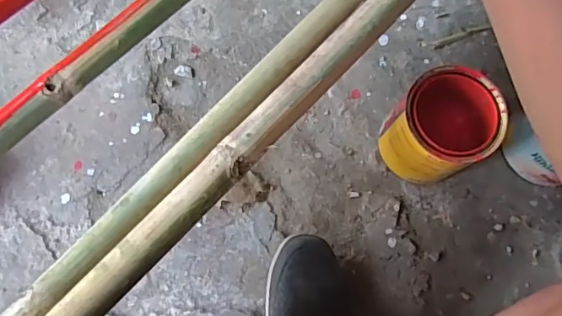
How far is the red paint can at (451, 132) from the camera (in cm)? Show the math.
Endpoints: (382, 127), (508, 126)
Physical size ≈ 15.1 cm
Size in pixels = sqrt((508 - 382)^2 + (127 - 126)^2) = 126 px
Focal length ≈ 510 px
Depth = focal length * physical size / size in pixels = 510 * 15.1 / 126 = 61.1 cm
